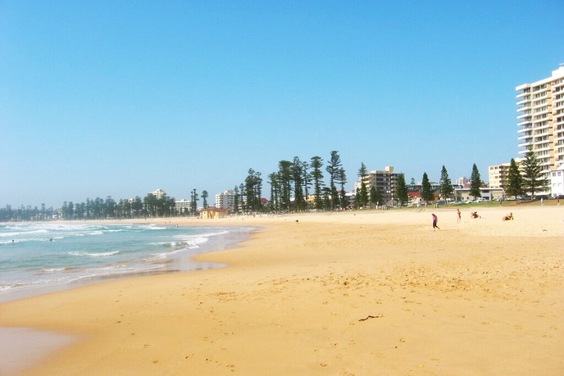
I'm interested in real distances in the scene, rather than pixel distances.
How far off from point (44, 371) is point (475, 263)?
9.95m

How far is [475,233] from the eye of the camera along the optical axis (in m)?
19.7

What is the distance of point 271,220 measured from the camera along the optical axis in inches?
3078

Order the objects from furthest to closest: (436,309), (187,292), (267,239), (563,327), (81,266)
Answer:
(267,239) > (81,266) > (187,292) > (436,309) > (563,327)

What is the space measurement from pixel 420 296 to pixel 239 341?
361cm

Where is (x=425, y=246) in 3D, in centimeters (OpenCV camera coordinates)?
(585, 239, 1577)

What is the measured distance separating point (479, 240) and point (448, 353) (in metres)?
13.7

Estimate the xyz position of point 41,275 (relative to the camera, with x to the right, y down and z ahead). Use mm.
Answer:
(-9160, 3323, 14664)

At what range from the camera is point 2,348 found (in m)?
6.18

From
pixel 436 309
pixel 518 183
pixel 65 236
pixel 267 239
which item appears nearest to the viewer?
pixel 436 309

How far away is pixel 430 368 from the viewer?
13.6 ft

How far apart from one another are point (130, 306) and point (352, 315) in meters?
5.03

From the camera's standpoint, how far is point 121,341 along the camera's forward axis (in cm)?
611

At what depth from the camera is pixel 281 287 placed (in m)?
9.20

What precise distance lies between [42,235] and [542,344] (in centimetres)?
5896

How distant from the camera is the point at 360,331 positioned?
18.1 ft

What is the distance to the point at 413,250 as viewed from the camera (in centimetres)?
1473

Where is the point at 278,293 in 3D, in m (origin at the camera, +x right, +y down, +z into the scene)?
(-0.08, 2.33, 8.52)

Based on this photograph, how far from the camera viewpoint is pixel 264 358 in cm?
484

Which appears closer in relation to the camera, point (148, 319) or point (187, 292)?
point (148, 319)

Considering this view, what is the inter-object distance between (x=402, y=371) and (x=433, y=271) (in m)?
6.02

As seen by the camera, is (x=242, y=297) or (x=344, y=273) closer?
(x=242, y=297)

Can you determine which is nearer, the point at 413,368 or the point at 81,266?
the point at 413,368
